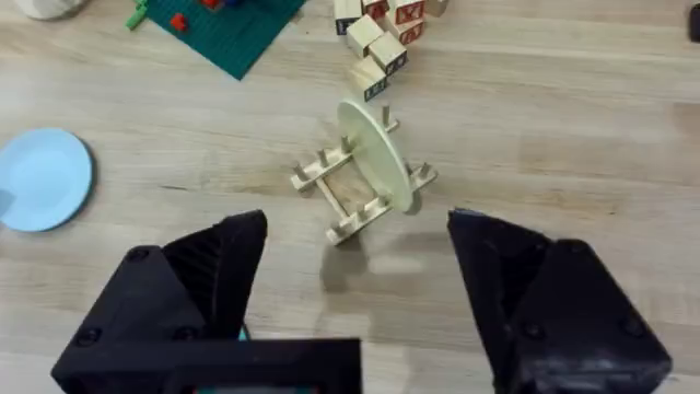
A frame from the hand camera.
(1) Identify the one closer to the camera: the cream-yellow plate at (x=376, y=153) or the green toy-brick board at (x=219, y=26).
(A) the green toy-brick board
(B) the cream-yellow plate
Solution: B
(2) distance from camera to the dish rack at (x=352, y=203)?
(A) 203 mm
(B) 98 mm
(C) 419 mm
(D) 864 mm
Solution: C
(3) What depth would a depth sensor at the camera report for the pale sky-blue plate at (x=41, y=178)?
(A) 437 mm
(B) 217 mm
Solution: A
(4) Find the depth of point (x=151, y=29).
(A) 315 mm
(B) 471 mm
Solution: B
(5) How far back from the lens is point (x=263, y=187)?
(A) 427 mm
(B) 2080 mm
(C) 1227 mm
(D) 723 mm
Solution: A
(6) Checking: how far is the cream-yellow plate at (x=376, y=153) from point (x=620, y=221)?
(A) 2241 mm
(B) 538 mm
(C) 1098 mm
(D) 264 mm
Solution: D
